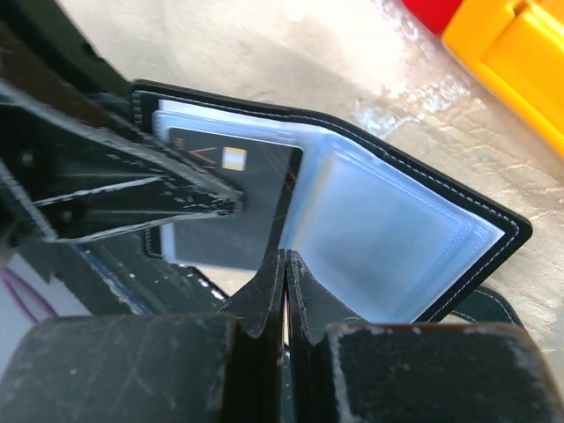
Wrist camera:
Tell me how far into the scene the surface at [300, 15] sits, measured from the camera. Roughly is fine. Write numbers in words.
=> Seventeen centimetres
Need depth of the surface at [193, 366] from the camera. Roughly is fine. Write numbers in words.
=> Three centimetres
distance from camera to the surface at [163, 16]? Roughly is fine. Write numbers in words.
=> Twenty-one centimetres
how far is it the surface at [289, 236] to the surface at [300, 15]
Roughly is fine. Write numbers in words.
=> Eleven centimetres
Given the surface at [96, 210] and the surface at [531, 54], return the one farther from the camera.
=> The surface at [96, 210]
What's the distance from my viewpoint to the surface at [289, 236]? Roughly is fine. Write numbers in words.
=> Seventeen centimetres
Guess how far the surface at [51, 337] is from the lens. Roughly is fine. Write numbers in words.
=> Three centimetres
